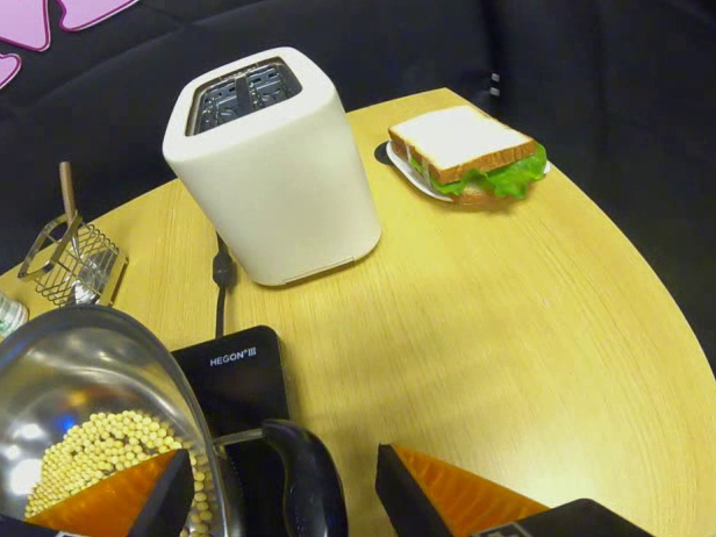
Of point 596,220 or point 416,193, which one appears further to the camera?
point 416,193

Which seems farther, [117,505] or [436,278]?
[436,278]

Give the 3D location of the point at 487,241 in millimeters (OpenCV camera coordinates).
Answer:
(113, -27, 309)

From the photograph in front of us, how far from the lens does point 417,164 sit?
0.350 metres

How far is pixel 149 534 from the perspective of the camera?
6.5cm

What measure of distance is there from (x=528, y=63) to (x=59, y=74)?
2.956ft

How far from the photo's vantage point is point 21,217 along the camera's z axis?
1.762 ft

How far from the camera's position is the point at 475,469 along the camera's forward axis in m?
0.192

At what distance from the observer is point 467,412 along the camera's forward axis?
8.65 inches

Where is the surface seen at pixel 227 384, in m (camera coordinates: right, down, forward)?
(-0.080, 0.083, 0.215)

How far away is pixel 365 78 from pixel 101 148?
1.711 ft

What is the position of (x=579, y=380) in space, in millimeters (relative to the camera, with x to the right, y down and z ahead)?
(156, 80, 213)

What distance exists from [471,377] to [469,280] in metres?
0.088

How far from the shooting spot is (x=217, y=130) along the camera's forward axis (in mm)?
205

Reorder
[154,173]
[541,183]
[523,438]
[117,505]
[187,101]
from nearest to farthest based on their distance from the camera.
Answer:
[117,505] < [523,438] < [187,101] < [541,183] < [154,173]

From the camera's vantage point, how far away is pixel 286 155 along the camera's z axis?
0.219 metres

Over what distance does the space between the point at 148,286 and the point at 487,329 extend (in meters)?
0.352

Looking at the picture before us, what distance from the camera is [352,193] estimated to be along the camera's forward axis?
26.5 centimetres

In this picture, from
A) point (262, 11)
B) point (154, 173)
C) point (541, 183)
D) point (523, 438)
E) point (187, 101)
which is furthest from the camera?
point (154, 173)

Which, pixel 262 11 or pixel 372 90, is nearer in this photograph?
pixel 262 11

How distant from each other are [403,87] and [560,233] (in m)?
0.548

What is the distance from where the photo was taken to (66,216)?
1.115 ft

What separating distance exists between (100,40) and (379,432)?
71.1 cm
